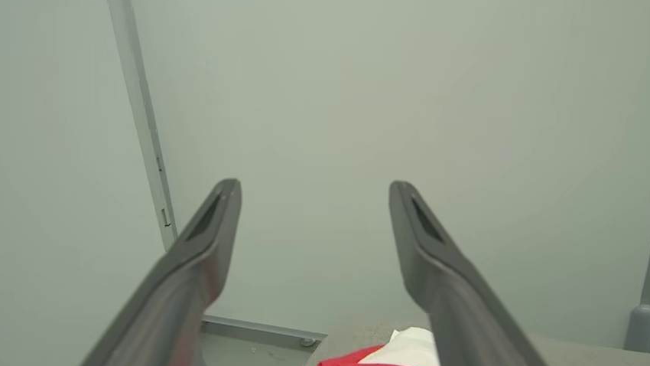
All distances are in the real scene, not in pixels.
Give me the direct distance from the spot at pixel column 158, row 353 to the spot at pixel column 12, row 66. The straight-line distance between the spot at pixel column 158, row 353 and the spot at pixel column 12, row 66 is 0.565 m.
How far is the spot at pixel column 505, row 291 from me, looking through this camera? From the lens, the spot at pixel column 505, row 291 is about 0.726 m away.
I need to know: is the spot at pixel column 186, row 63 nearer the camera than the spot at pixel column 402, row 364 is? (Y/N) N
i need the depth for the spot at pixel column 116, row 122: From the look of it, the spot at pixel column 116, row 122 is 0.565 m from the camera.
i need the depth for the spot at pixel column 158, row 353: Seen from the camera, the spot at pixel column 158, row 353 lies at a depth of 0.061 m.
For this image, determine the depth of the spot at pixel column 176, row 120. The depth of the spot at pixel column 176, row 120 is 0.822 m.
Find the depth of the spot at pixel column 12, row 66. The spot at pixel column 12, row 66 lies at roughly 0.445 m from the camera.
